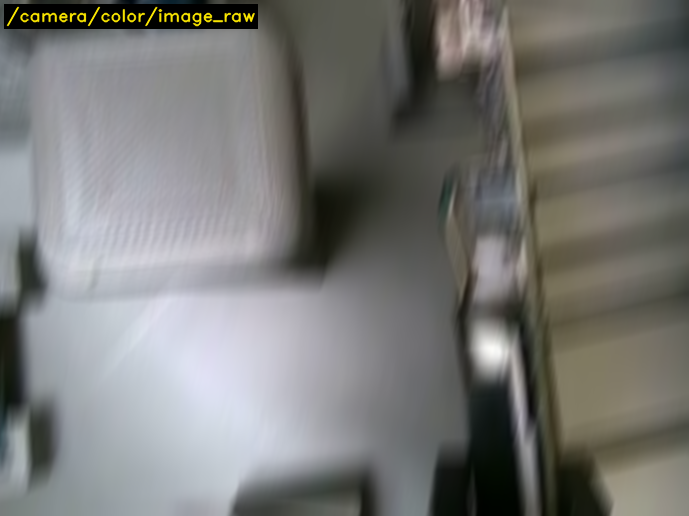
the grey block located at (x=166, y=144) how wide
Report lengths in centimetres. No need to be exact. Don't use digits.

Three centimetres.

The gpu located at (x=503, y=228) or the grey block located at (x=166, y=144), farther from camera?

The gpu.

